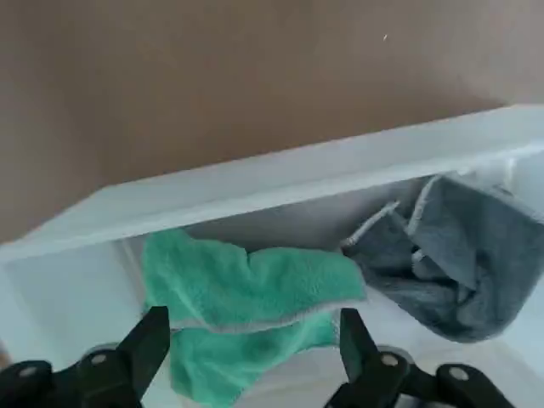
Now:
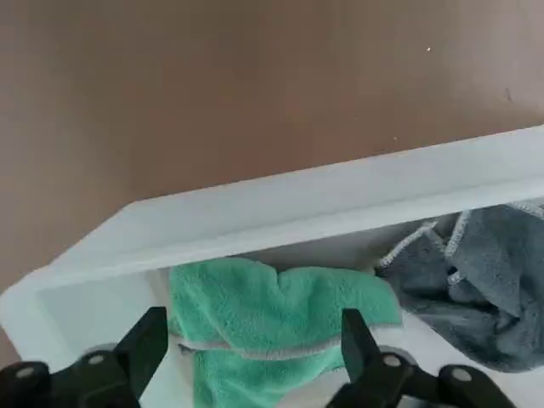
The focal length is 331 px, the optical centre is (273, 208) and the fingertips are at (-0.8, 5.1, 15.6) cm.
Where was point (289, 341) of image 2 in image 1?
[258, 316]
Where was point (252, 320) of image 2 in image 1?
[223, 297]
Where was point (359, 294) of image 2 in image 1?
[326, 271]
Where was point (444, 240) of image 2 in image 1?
[406, 220]
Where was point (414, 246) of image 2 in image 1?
[378, 226]
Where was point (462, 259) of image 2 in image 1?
[423, 237]
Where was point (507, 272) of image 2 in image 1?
[464, 248]
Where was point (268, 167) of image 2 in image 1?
[237, 151]
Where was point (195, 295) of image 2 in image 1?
[167, 276]
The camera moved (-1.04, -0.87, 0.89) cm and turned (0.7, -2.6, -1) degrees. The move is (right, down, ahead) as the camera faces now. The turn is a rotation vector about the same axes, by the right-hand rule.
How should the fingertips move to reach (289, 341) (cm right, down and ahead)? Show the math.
In image 1: (258, 316)
Lens distortion: small
With the camera's turn undone = (258, 316) rotated by (-0.7, 2.6, 1) degrees = (271, 320)
Parallax in y = 320 − 341 = -21 px
Pixels from centre = 320 − 208 = 112 px
Depth = (focal length × move down − pixels from centre × move ahead) / parallax = (331 × (-0.87) − 112 × 0.89) / (-21) = (-287.97 − 99.68) / (-21) = -387.65 / (-21) = 18.5 cm
Right of the camera = (x − centre x) × depth / focal length = (289 − 273) × 18.5 / 331 = 0.9 cm
Down from the camera = (y − centre y) × depth / focal length = (341 − 208) × 18.5 / 331 = 7.4 cm
Offset = (right, down, depth) − fingertips = (0.9, 7.4, 18.5) − (-0.8, 5.1, 15.6) = (1.7, 2.3, 2.9) cm
If I closed now, would that point be between the fingertips? no
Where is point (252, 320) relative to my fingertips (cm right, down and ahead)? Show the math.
In image 1: (223, 297)
Lens distortion: small
With the camera's turn undone = (223, 297) rotated by (-0.7, 2.6, 1) degrees = (237, 300)
Parallax in y = 300 − 320 = -20 px
Pixels from centre = 300 − 208 = 92 px
Depth = (focal length × move down − pixels from centre × move ahead) / parallax = (331 × (-0.87) − 92 × 0.89) / (-20) = (-287.97 − 81.88) / (-20) = -369.85 / (-20) = 18.5 cm
Right of the camera = (x − centre x) × depth / focal length = (252 − 273) × 18.5 / 331 = -1.2 cm
Down from the camera = (y − centre y) × depth / focal length = (320 − 208) × 18.5 / 331 = 6.3 cm
Offset = (right, down, depth) − fingertips = (-1.2, 6.3, 18.5) − (-0.8, 5.1, 15.6) = (-0.4, 1.2, 2.9) cm
If I closed now, would that point be between the fingertips? no
